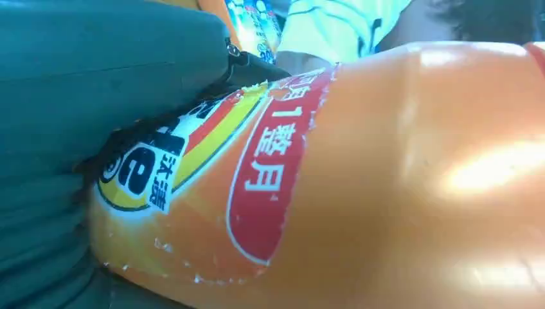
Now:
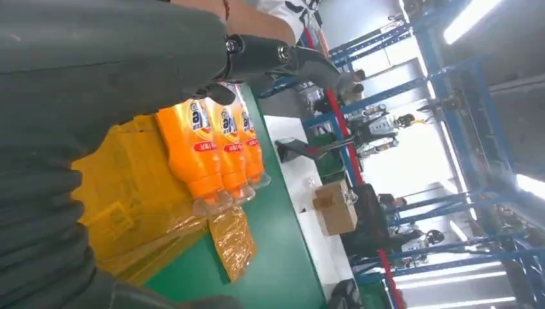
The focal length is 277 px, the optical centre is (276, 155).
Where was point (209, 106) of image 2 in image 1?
[240, 40]
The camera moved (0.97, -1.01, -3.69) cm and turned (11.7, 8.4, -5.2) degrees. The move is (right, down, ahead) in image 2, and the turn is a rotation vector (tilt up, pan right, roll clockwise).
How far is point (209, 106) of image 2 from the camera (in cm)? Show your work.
Same point in image 1: (240, 40)
Lens distortion: small
Corrected for the turn = (240, 40) rotated by (-11.7, -8.4, 5.2) degrees = (209, 95)
Shift in y = 95 − 106 = -11 px
Pixels from centre = 95 − 155 = -60 px
Depth = (focal length × move down − pixels from centre × move ahead) / shift = (277 × (-1.01) − (-60) × (-3.69)) / (-11) = (-279.77 − 221.4) / (-11) = -501.17 / (-11) = 45.6 cm
